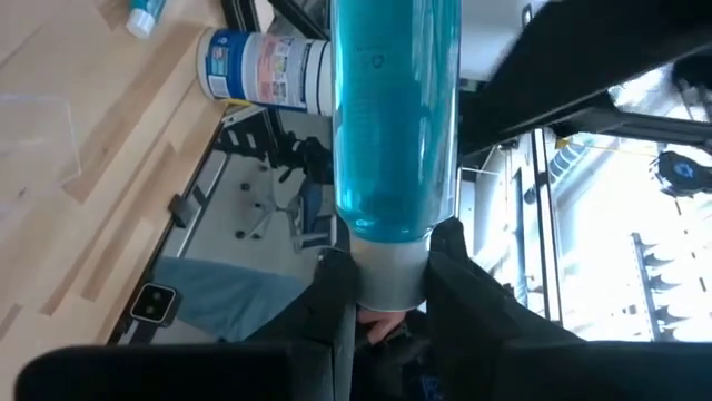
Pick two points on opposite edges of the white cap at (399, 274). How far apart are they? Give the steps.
True size ≈ 1.7 cm
Edge pixels: (359, 272), (422, 276)
Apparent size = √((422 − 359)² + (276 − 272)²) = 63 px
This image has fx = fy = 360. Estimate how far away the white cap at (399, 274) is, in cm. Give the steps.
Distance = focal length × true size ÷ apparent size = 360 × 1.7 ÷ 63 = 9.7 cm
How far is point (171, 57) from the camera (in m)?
0.454
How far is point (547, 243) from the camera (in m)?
2.671
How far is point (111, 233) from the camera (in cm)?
40.0
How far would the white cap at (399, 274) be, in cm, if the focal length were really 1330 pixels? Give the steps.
Distance = focal length × true size ÷ apparent size = 1330 × 1.7 ÷ 63 = 35.9 cm
